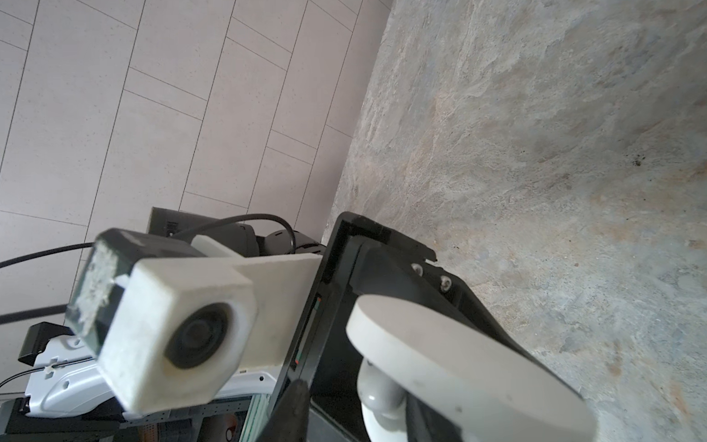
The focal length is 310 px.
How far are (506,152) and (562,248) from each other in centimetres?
13.9

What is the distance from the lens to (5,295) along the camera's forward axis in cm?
50.6

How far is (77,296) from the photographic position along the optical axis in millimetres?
89

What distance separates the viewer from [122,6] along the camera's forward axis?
20.11 inches

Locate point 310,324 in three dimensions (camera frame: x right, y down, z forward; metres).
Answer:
(-0.019, 0.044, 0.137)

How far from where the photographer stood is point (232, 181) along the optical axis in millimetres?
664

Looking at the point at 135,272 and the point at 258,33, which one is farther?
the point at 258,33

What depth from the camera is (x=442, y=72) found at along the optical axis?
1.753 ft

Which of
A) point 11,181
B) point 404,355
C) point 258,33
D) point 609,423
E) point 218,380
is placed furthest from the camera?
point 258,33

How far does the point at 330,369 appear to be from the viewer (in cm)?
12.7

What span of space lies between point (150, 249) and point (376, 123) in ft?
2.01

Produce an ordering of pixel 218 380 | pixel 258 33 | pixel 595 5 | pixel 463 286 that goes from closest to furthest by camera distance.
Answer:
pixel 218 380 → pixel 463 286 → pixel 595 5 → pixel 258 33

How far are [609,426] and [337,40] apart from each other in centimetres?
77.3

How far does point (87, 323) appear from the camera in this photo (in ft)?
0.28

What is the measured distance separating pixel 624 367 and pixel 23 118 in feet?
2.76

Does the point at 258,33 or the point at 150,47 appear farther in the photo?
the point at 258,33

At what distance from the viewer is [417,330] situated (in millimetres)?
73

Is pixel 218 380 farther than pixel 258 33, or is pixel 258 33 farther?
pixel 258 33

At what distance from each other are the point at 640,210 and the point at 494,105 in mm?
220

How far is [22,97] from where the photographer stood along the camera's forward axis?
47.3 centimetres

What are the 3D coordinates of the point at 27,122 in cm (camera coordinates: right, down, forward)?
(-51.5, -14.7, 48.0)

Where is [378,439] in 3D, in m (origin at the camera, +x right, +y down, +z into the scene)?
(0.008, 0.066, 0.098)

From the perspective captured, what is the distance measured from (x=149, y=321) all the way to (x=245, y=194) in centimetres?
64.7
